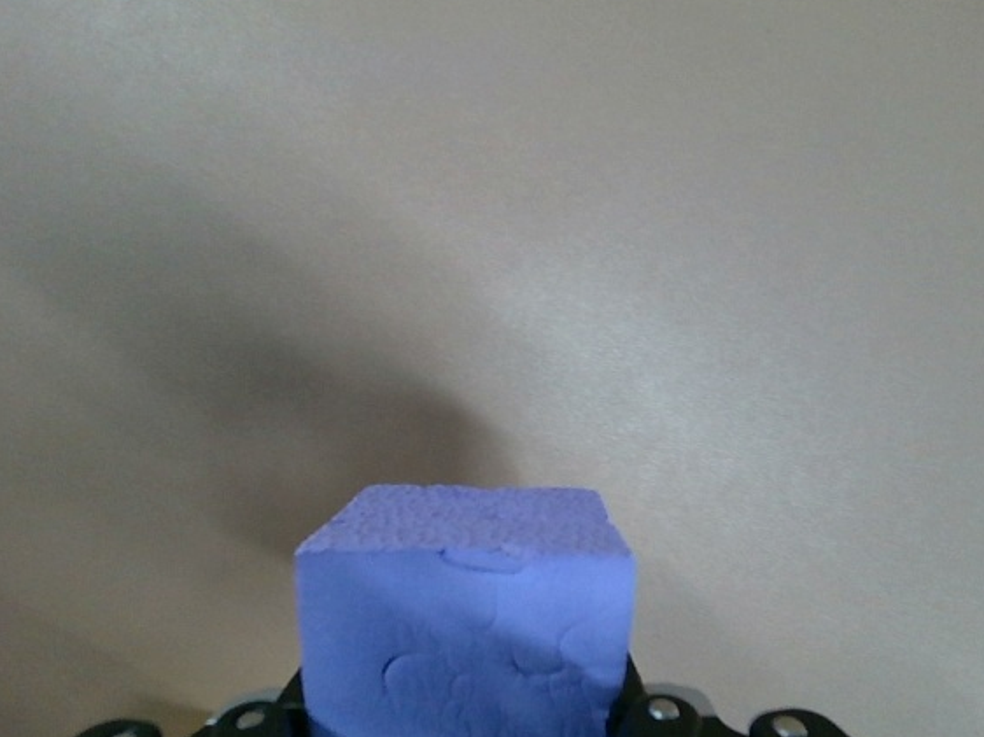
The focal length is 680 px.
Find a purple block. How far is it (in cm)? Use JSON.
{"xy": [466, 611], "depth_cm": 11.1}
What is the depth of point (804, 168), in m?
0.24
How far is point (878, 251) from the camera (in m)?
0.24
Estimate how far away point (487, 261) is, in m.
0.23
